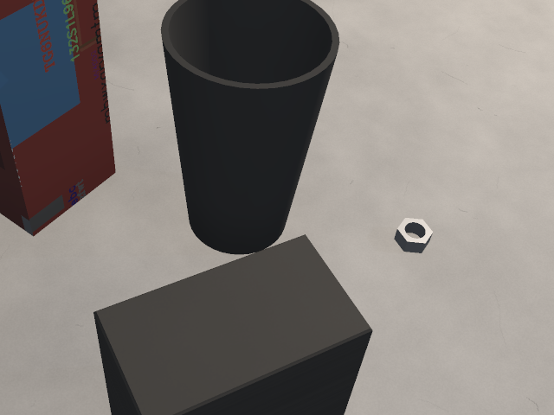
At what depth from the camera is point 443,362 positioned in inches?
13.21

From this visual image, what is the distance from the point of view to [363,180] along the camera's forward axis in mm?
409

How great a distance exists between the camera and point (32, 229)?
1.176 feet

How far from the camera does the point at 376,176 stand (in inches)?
16.21

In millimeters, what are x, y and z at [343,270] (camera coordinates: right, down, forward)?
(33, 31, 366)

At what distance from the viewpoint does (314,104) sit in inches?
11.81

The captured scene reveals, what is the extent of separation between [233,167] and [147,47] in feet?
0.632

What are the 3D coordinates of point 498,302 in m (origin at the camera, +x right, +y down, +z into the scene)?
(0.108, 0.046, 0.361)

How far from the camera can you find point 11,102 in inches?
11.95

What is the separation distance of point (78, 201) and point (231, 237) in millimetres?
86

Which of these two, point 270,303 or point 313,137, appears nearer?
point 270,303

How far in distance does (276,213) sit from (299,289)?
10.2cm

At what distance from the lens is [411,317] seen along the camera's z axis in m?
0.351

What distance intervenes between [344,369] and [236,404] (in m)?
0.043

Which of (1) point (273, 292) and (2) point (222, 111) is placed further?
(2) point (222, 111)

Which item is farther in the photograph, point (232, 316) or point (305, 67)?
point (305, 67)

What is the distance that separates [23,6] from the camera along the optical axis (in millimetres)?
283

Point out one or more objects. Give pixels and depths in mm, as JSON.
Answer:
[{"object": "cup", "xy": [245, 122], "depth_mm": 289}]
